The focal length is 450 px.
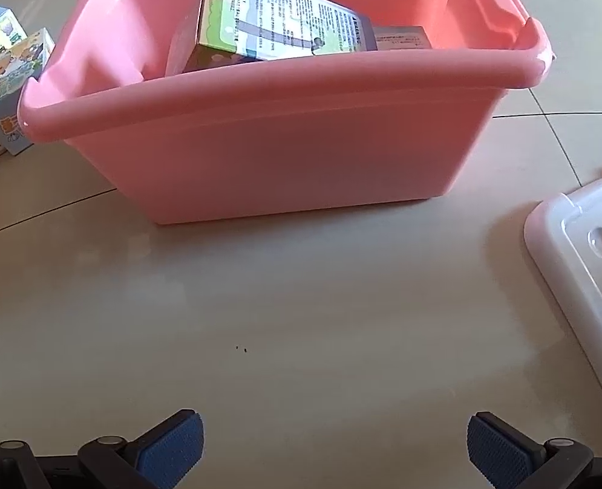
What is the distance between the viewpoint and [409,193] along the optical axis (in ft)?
1.01

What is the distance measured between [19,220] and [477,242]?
39.3 centimetres

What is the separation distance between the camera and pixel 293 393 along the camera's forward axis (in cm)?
27.4

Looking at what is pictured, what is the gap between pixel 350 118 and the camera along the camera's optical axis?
0.22 meters

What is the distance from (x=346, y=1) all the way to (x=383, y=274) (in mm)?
215

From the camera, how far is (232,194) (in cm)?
29.1

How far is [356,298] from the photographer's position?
0.30 metres

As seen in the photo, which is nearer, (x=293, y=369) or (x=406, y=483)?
(x=406, y=483)

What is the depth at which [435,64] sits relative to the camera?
175 mm

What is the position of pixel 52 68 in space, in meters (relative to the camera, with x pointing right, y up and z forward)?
(-0.141, 0.105, 0.215)

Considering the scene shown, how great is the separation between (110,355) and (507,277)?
0.951ft

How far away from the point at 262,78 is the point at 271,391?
0.624ft

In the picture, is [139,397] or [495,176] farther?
[495,176]

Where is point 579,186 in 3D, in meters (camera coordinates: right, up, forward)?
(0.229, 0.056, 0.322)

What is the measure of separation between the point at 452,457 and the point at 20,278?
14.36 inches

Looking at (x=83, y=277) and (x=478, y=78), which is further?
(x=83, y=277)

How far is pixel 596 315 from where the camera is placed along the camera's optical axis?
0.841ft

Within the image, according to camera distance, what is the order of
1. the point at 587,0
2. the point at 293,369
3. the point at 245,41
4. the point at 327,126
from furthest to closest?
the point at 587,0, the point at 293,369, the point at 327,126, the point at 245,41

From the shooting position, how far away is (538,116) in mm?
355

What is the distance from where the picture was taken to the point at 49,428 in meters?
0.28

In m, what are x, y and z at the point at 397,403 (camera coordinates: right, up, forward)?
(0.061, -0.099, 0.265)

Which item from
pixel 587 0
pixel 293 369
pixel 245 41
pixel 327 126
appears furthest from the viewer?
pixel 587 0

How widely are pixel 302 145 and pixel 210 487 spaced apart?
21.6 centimetres
